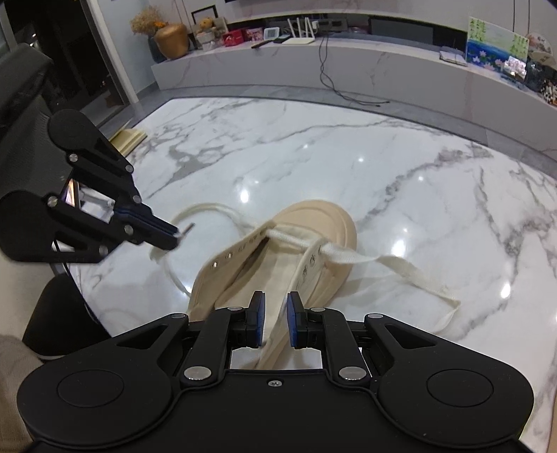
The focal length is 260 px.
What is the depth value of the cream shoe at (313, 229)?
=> about 24.9 cm
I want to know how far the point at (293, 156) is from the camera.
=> about 43.2 cm
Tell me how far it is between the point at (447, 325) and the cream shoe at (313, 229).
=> about 17.6 cm
